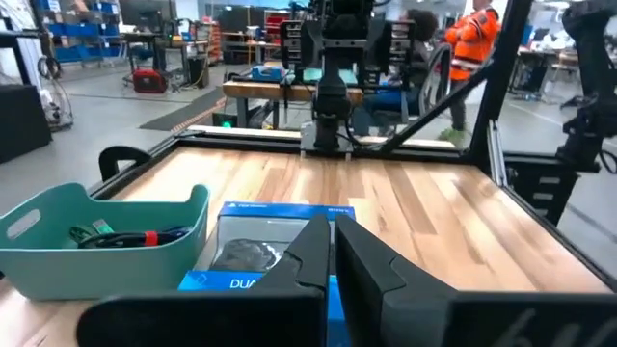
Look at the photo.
In this picture, how far from the camera is the bin at (57, 253)? Answer absent if you can't see it.
29 cm

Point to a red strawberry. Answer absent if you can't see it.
absent

